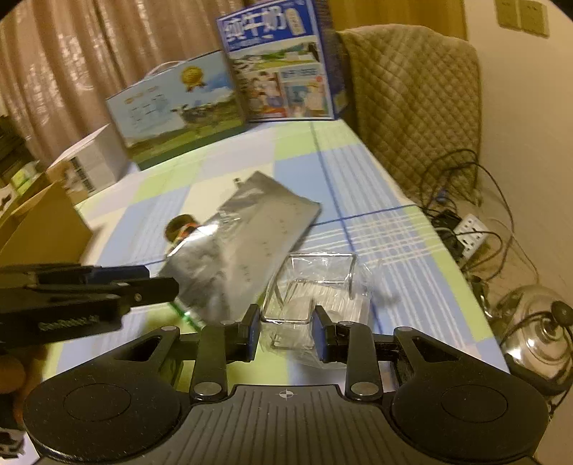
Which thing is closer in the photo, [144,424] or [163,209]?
[144,424]

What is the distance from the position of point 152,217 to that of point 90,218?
0.728 ft

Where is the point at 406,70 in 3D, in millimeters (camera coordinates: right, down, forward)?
(294, -434, 500)

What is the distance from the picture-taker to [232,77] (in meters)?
0.469

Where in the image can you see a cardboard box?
(39, 222)

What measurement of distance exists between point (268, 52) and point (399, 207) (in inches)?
16.39

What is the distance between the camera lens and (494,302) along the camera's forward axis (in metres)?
0.347

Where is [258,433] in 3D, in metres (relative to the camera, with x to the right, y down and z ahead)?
(-0.005, 0.037, 0.043)

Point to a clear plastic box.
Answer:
(312, 286)

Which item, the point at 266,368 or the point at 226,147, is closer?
the point at 266,368

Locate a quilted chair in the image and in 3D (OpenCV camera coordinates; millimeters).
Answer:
(412, 100), at (321, -374, 550)

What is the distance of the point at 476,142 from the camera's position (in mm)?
614

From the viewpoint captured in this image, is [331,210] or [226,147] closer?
[331,210]

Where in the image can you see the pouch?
[244, 247]

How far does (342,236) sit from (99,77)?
1.699m

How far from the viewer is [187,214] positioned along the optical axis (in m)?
0.346

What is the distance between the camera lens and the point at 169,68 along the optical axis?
42.2 cm

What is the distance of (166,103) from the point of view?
0.469m

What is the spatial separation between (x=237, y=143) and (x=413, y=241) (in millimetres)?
413

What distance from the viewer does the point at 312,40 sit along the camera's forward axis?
388 millimetres

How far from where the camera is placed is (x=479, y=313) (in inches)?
6.95
